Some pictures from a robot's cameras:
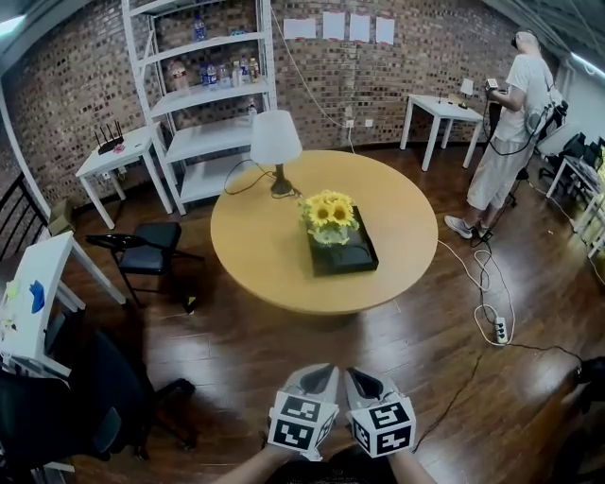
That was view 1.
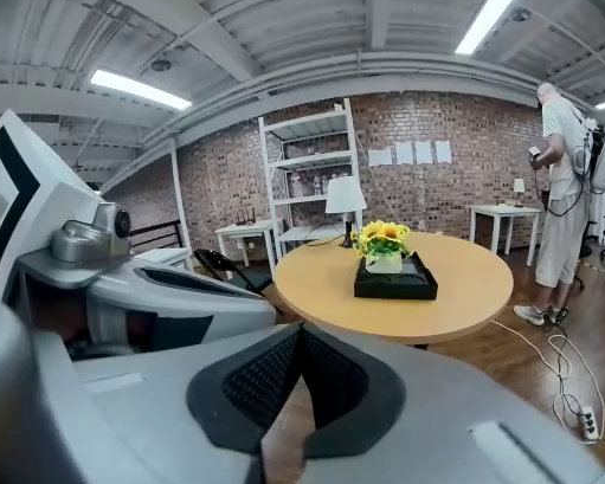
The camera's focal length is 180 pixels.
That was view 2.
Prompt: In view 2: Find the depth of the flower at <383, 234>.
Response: 525mm

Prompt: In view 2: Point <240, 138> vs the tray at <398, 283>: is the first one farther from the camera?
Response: yes

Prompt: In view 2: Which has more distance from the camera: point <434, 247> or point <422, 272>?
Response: point <434, 247>

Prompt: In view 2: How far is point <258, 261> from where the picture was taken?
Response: 2982mm

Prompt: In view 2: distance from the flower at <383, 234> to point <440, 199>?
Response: 2250mm

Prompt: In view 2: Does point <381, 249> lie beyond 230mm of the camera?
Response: yes

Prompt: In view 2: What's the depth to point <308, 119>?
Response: 1617mm

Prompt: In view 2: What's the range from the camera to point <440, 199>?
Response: 2002mm

